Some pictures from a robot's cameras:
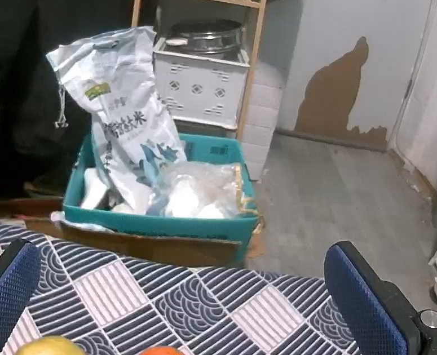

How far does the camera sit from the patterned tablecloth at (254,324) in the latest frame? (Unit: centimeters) I'd say 42.7 cm.
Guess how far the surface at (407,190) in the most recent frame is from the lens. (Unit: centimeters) 152.5 cm.
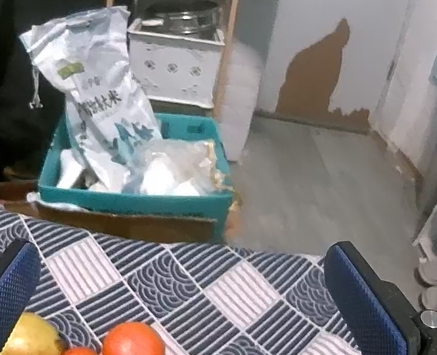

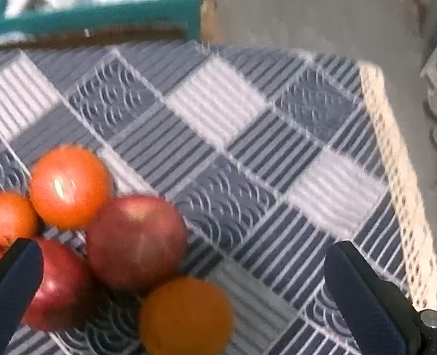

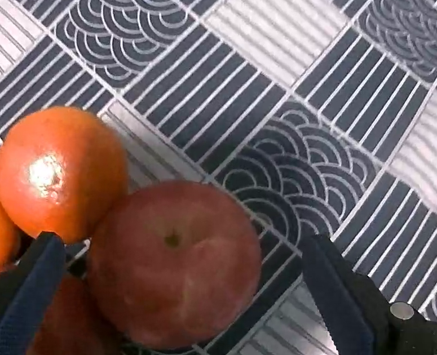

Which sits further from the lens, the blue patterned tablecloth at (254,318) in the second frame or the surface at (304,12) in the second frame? the surface at (304,12) in the second frame
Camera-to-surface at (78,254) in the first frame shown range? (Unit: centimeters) About 44.0 cm.
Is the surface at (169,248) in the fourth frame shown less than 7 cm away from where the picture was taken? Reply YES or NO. NO
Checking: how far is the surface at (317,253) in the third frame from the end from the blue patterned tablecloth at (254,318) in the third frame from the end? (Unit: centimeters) Best guess: 69.8 cm.
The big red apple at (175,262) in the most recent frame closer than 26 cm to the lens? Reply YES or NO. YES
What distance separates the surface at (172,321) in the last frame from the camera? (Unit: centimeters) The depth is 11.7 cm.
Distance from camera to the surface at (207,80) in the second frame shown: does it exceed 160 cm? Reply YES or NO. NO
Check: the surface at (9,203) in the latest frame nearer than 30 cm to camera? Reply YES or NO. YES
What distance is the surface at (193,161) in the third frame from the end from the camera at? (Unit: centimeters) Roughly 63.9 cm from the viewpoint.
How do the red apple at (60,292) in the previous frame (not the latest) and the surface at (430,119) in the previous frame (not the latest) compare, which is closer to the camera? the red apple at (60,292) in the previous frame (not the latest)
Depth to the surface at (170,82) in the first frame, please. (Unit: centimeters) The depth is 77.3 cm.
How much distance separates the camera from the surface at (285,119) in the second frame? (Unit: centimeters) I'd estimate 178.1 cm.
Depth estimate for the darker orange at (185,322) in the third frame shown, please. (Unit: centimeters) Approximately 20.2 cm.
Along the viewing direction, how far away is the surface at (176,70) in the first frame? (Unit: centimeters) That's 75.6 cm.
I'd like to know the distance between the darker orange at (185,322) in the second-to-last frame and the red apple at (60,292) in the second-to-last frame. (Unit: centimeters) approx 8.0 cm
